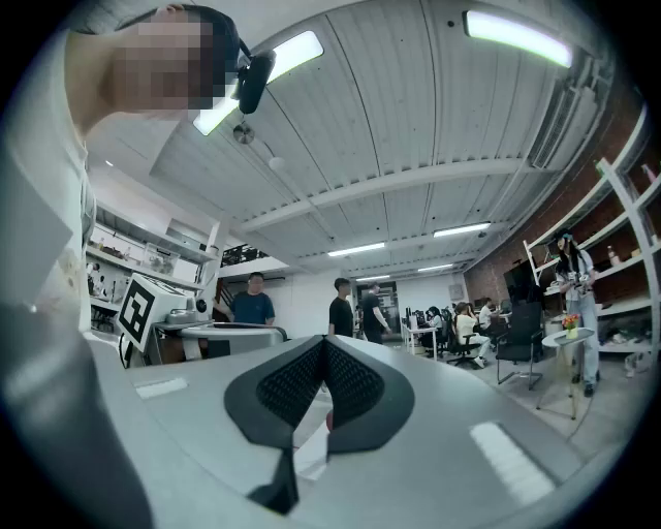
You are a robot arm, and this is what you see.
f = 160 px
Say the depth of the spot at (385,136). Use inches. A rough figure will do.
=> 56 inches.
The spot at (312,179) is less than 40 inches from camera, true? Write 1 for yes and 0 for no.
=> 0
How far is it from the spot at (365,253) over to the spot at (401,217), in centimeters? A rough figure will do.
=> 181 centimeters.
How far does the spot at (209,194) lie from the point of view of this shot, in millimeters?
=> 2133 millimeters.
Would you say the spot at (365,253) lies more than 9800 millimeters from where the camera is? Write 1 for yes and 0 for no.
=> 0
